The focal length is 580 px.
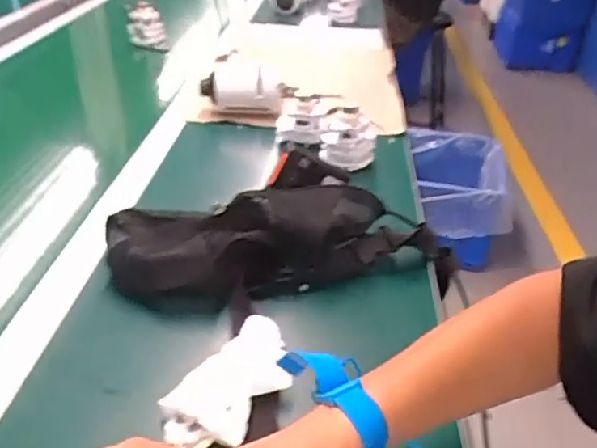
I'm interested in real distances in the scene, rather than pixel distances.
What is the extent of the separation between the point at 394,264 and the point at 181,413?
27.9 cm

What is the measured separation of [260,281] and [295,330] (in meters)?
0.06

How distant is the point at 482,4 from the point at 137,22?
187.5 cm

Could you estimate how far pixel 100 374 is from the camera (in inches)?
19.71

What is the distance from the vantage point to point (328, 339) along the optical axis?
58.4 centimetres

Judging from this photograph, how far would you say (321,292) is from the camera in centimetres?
57.2

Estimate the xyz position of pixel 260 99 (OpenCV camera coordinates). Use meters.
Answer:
(-0.058, -0.192, 0.890)

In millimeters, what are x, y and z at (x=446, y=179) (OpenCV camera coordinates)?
(487, -147, 1899)

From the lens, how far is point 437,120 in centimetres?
268.3

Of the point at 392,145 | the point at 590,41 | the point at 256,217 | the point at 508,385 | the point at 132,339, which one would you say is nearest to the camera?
the point at 508,385

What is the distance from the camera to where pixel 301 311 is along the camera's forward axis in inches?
22.54

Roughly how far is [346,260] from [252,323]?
13.6cm

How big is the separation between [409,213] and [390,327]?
0.23 m

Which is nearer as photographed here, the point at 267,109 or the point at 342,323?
the point at 342,323

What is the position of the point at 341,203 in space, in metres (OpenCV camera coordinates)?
(0.045, -0.021, 0.599)

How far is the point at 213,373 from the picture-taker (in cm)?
45.6

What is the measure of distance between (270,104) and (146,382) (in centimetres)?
51.6

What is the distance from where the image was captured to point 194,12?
2.62 meters

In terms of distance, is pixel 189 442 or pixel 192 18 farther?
pixel 192 18

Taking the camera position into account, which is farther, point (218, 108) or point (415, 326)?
point (218, 108)

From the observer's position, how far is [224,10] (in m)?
2.40

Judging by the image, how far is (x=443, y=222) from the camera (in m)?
1.82

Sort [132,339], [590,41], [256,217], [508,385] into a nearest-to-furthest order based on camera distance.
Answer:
1. [508,385]
2. [132,339]
3. [256,217]
4. [590,41]
